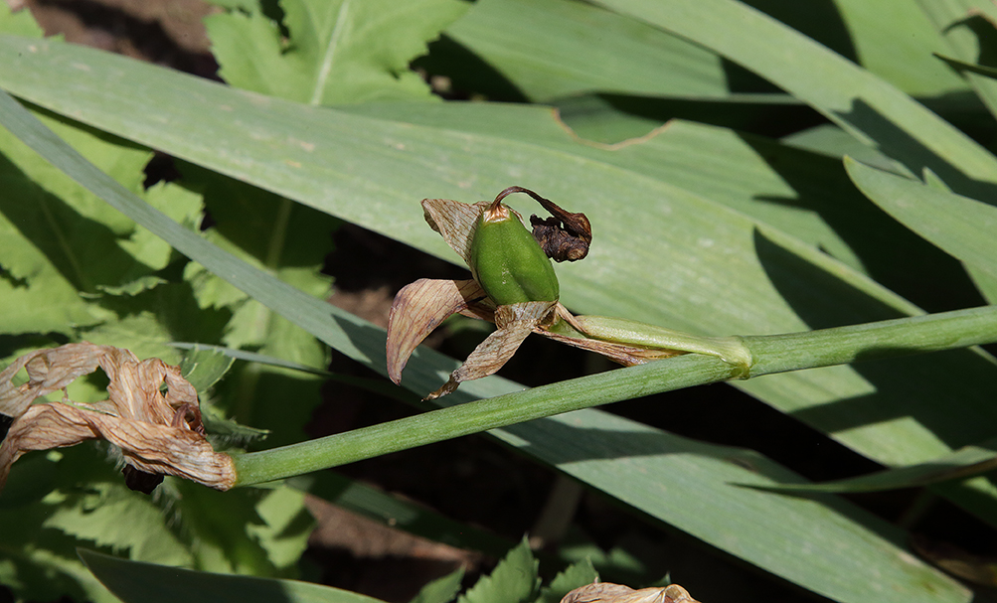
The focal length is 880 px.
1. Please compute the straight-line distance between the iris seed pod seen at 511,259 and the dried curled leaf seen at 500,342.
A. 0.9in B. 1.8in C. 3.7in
A
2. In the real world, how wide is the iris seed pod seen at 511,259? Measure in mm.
18mm
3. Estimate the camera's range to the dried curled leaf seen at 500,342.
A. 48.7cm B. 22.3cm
B
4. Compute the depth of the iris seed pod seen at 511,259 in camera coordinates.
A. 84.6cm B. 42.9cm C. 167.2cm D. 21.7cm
D
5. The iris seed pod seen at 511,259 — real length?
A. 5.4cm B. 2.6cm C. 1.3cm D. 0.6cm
B
